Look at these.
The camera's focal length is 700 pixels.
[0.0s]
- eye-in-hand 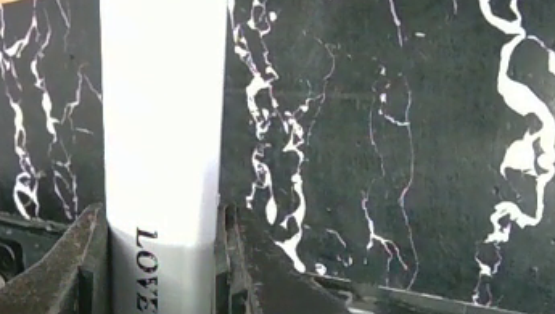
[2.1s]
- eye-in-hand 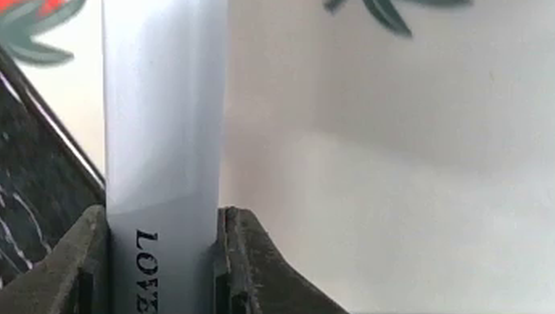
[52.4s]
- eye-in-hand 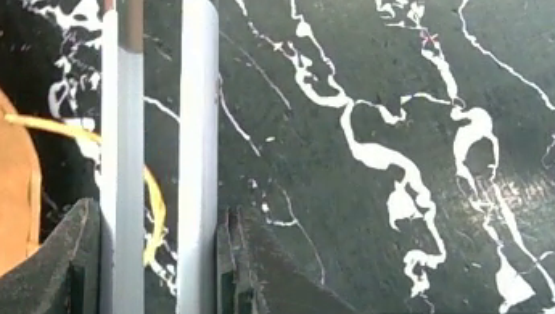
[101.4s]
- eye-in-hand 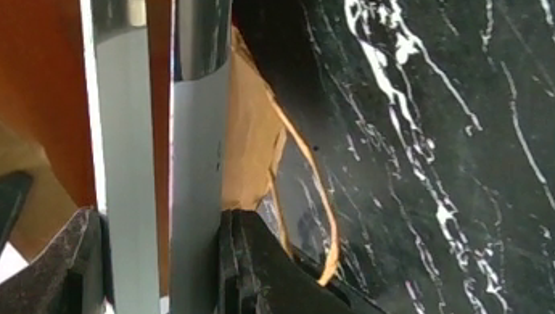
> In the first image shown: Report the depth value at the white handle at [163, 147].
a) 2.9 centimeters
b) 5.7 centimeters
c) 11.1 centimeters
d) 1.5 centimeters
c
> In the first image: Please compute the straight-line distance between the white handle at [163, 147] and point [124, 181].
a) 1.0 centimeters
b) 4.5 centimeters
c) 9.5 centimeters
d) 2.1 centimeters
a
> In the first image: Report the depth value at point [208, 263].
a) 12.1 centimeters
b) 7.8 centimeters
a
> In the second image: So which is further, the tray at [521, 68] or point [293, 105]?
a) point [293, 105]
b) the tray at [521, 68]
a
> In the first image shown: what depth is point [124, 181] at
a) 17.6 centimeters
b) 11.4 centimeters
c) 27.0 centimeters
b
